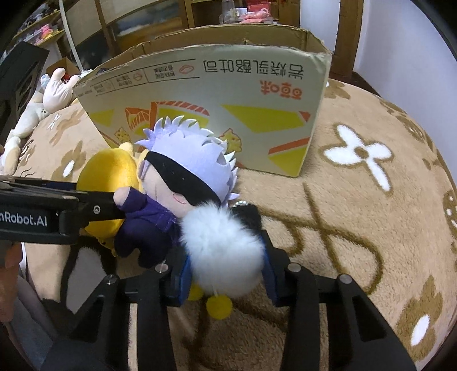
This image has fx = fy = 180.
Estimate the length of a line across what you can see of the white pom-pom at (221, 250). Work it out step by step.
Real span ≈ 3.8 cm
Edges: (190, 261), (259, 237)
Apparent span = √((259 − 190)² + (261 − 237)²) = 73 px
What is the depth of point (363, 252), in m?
0.104
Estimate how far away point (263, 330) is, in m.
0.087
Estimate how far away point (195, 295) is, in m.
0.091
